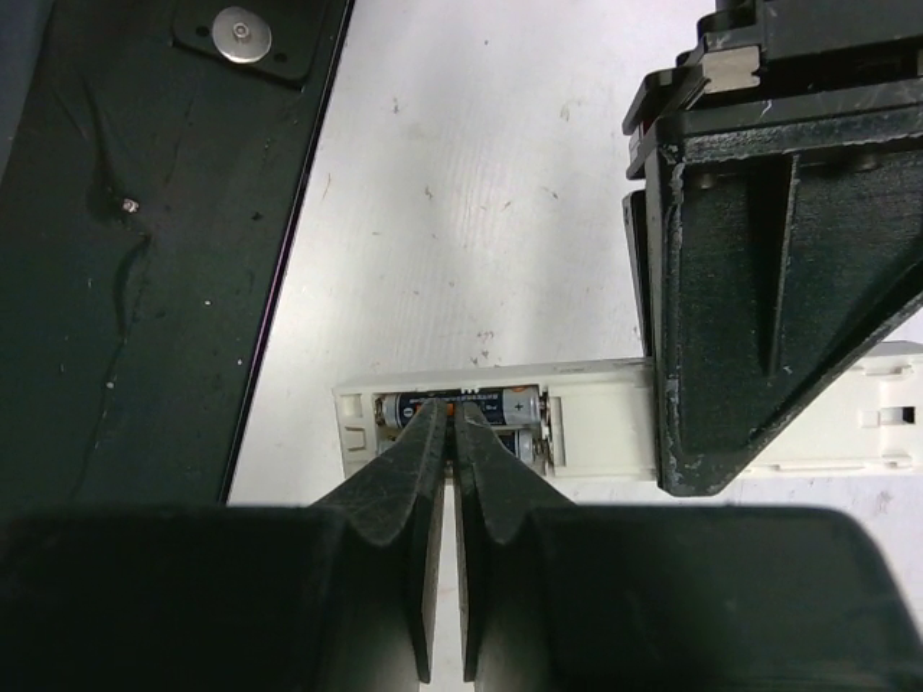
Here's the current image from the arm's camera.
Input: What's the lateral misalignment of the batteries located at <505, 407> relative to the jaws? (in millimetres) Count right as positive.
Output: 15
Input: Give the lateral move that would center the gripper on the white remote control located at <599, 433>. (in millimetres) Use signs: + is right.
Output: 38
